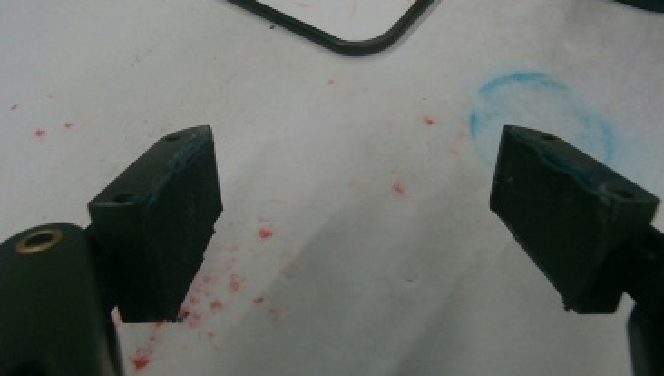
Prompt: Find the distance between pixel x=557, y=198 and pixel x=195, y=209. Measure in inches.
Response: 3.1

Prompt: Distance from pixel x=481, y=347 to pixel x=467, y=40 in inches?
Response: 4.5

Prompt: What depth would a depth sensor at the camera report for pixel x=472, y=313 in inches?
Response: 4.3

